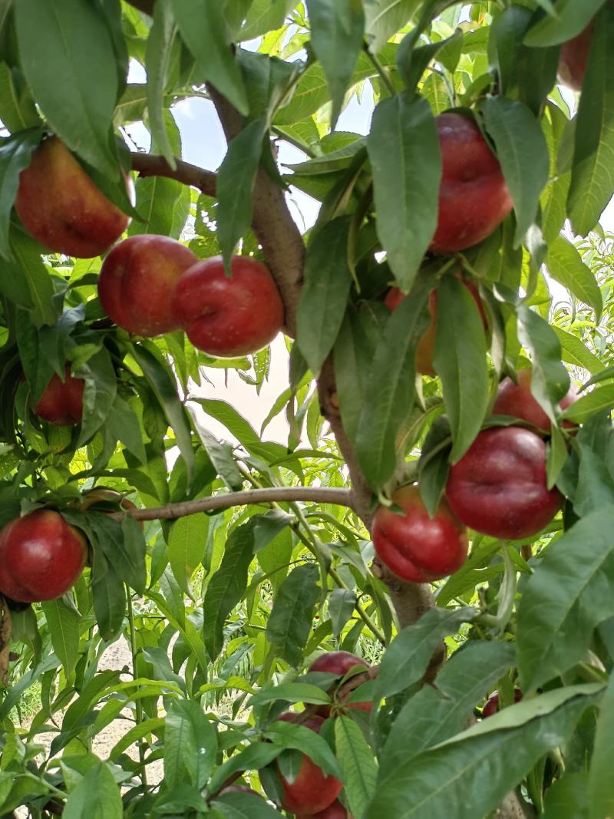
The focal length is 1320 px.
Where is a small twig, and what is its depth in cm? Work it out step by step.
Pixel: (242, 501)
Edges: (109, 516), (350, 491)
Span in the image = √((350 - 109)² + (516 - 491)²) = 242 px
Actual span ≈ 15.6 cm
Distance from the camera = focal length · actual span / span in the image = 1320 · 15.6 / 242 = 85.1 cm
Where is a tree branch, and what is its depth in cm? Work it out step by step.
Pixel: (272, 222)
Edges: (210, 85), (294, 336)
Span in the image = √((294 - 210)² + (336 - 85)²) = 265 px
Actual span ≈ 15.8 cm
Distance from the camera = focal length · actual span / span in the image = 1320 · 15.8 / 265 = 78.7 cm
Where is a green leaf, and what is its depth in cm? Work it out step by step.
Pixel: (391, 388)
Edges: (368, 482), (426, 276)
Span in the image = √((426 - 368)² + (482 - 276)²) = 214 px
Actual span ≈ 11.3 cm
Distance from the camera = focal length · actual span / span in the image = 1320 · 11.3 / 214 = 69.7 cm
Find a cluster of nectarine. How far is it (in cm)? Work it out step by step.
Pixel: (145, 267)
Edges: (20, 181), (268, 343)
Span in the image = √((268 - 20)² + (343 - 181)²) = 296 px
Actual span ≈ 18.1 cm
Distance from the camera = focal length · actual span / span in the image = 1320 · 18.1 / 296 = 80.7 cm
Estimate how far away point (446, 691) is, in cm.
66.5
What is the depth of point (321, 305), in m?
0.722
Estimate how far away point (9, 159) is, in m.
0.728
